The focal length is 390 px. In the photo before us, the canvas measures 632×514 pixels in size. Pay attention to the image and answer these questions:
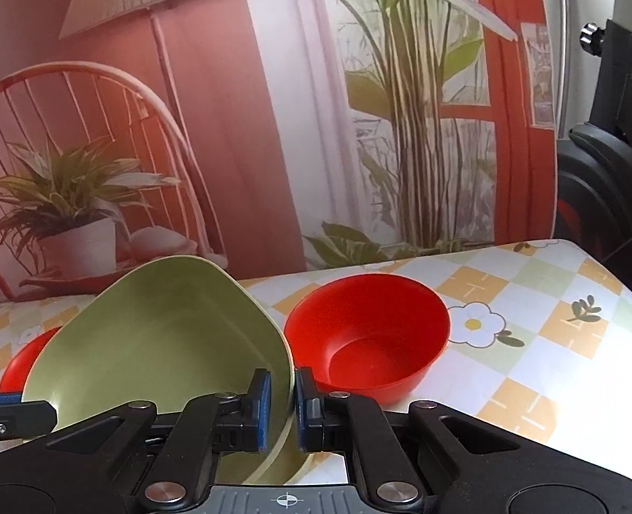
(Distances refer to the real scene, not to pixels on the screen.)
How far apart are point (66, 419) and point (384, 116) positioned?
1.535 feet

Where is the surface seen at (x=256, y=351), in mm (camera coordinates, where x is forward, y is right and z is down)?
(166, -26, 41)

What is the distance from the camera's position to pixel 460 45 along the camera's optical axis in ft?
1.405

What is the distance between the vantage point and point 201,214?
53.8cm

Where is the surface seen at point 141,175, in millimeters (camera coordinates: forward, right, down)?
(487, -232, -113)

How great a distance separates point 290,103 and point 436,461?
461mm

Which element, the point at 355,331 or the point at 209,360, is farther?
the point at 355,331

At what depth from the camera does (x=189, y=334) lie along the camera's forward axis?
187 mm

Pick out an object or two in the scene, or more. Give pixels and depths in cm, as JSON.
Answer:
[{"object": "bench", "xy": [565, 338], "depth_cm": 28.5}]

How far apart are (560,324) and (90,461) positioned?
358 millimetres

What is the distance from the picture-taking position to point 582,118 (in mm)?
777

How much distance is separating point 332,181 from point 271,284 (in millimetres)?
172

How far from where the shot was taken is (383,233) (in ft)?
1.850

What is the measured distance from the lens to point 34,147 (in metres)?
0.426

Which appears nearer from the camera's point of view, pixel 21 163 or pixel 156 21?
pixel 156 21

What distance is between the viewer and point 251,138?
48.3 centimetres

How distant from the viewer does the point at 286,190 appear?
52.6 centimetres
